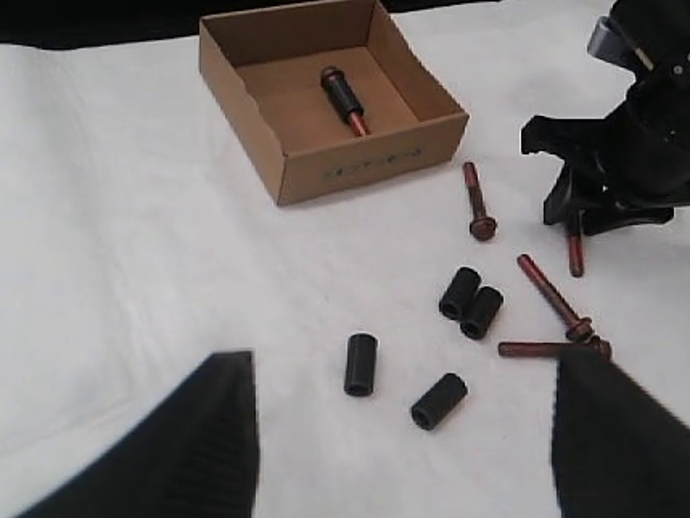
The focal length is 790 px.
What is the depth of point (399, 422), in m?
0.48
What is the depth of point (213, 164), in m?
0.57
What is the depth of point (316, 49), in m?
0.67
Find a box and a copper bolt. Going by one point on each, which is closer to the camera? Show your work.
Box: pixel (261, 55), depth ≈ 64.9 cm
Copper bolt: pixel (509, 348), depth ≈ 52.2 cm
Depths: 52.2 < 64.9
Closer: copper bolt
